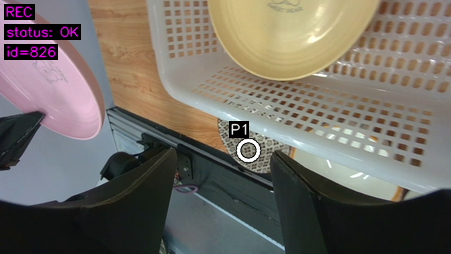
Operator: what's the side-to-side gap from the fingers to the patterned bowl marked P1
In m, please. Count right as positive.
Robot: 0.037
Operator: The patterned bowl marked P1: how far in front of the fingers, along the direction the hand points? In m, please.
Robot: 0.094
